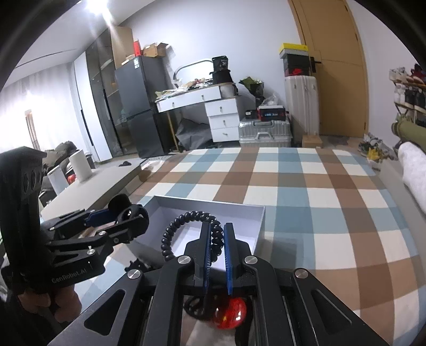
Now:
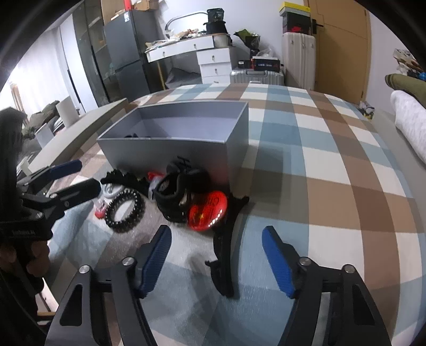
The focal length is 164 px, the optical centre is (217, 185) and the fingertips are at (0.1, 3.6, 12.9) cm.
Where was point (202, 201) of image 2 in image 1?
[224, 304]
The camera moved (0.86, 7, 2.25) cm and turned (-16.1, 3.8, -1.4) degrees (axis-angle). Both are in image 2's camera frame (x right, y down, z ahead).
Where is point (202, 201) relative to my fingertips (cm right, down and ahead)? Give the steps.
In image 1: (224, 304)
Lens distortion: too large to triangulate
Estimated depth ≈ 15.1 cm
Right of the camera = (x − centre x) × depth / focal length = (202 − 217) × 15.1 / 164 = -1.4 cm
Down from the camera = (y − centre y) × depth / focal length = (201 − 185) × 15.1 / 164 = 1.5 cm
From the fingertips = (right, down, depth) − fingertips = (-1.4, 1.5, 15.1) − (0.1, 3.6, 12.9) = (-1.5, -2.1, 2.2) cm
Between the fingers? no
